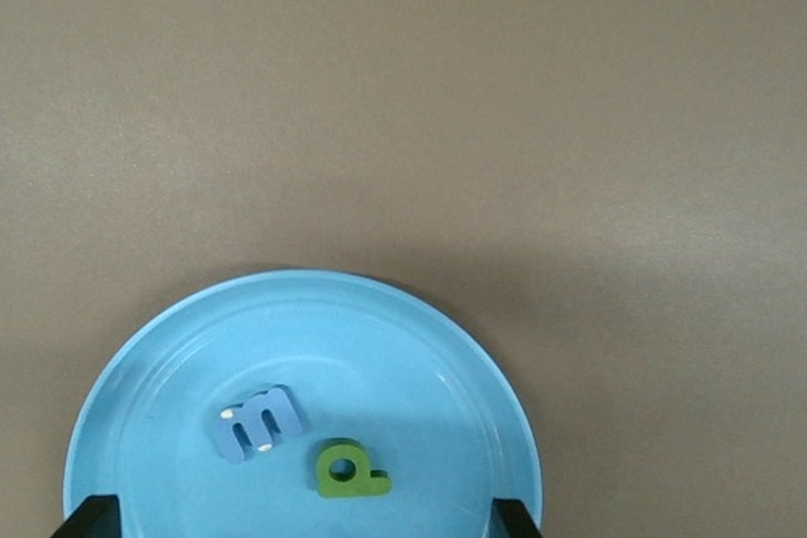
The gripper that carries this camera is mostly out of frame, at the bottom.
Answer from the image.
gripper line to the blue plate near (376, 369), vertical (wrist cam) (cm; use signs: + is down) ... -2.0
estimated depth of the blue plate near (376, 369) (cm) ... 27.7
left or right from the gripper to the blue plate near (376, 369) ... right
